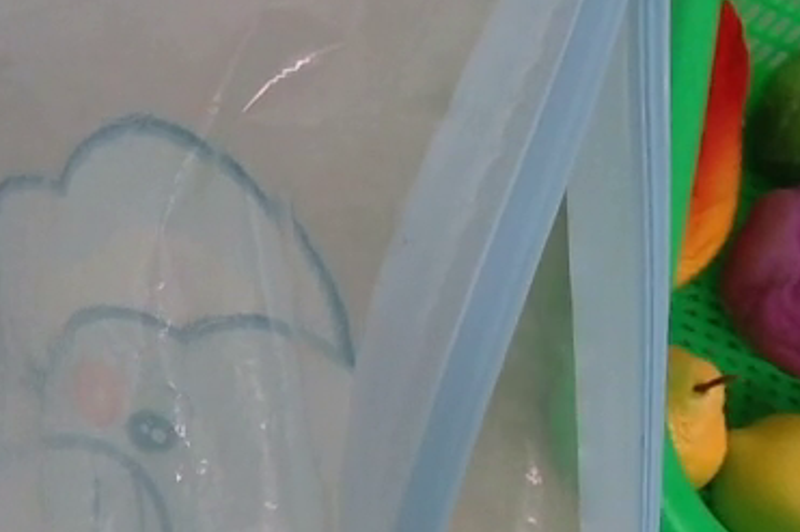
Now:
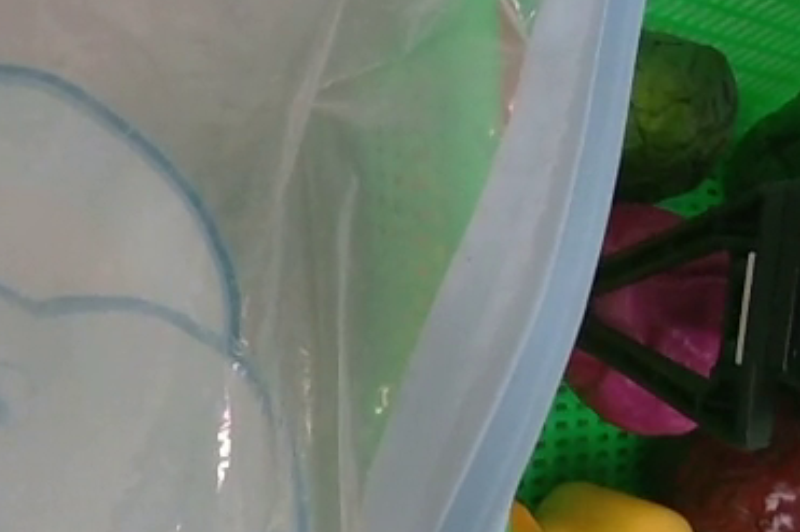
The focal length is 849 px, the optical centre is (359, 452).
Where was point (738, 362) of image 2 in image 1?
moved
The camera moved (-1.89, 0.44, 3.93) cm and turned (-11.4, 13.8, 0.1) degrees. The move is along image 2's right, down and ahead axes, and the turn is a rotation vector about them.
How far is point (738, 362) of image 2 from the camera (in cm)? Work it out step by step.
Same point in image 1: it moved, so can't triangulate
Estimated depth ≈ 21.9 cm
